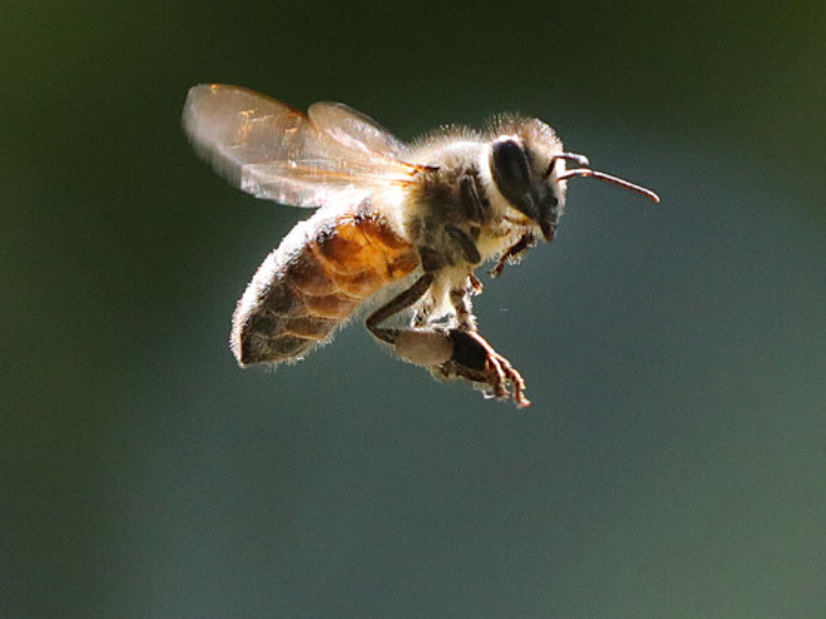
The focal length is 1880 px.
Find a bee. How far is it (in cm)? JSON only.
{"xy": [384, 227], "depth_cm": 6.4}
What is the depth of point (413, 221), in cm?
6.3
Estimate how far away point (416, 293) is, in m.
0.064
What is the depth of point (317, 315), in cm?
6.5
